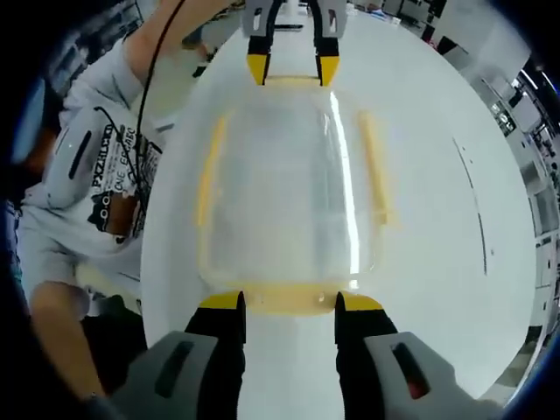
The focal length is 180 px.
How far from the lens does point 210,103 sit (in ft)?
0.866

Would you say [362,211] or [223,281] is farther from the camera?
[362,211]

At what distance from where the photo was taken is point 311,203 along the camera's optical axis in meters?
0.201

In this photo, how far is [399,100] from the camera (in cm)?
28.2

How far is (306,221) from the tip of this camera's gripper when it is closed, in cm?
8.2

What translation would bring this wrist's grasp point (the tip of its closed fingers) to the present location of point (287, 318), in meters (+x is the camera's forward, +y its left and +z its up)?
(0.045, 0.015, -0.055)

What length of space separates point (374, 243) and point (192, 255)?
211 millimetres

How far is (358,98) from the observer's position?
0.271 metres

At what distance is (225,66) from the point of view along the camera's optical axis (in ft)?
1.009

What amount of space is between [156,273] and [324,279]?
20.8cm

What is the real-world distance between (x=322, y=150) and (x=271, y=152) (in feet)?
0.211

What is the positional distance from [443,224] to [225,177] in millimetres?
309

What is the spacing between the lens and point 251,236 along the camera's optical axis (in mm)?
188

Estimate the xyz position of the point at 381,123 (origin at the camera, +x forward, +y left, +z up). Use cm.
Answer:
(25.4, -15.0, 14.8)

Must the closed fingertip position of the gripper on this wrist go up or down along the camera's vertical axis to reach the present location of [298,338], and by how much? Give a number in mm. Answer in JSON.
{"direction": "down", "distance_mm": 80}

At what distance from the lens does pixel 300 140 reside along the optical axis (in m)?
0.226

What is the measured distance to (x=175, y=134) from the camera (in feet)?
0.804

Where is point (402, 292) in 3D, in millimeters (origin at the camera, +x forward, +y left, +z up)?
(180, -136, -96)

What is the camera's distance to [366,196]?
213 mm

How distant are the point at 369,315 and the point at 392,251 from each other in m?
0.146

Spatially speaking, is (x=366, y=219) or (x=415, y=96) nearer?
(x=366, y=219)

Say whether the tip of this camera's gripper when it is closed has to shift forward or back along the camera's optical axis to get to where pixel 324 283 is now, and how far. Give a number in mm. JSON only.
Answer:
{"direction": "forward", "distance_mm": 49}

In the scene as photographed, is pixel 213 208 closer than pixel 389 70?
Yes

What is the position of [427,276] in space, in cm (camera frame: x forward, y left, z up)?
(18.5, -18.1, -8.3)

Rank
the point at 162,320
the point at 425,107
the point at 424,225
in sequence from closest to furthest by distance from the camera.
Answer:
the point at 162,320 < the point at 424,225 < the point at 425,107

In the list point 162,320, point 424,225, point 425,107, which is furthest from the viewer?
point 425,107

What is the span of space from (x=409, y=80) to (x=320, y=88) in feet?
0.985
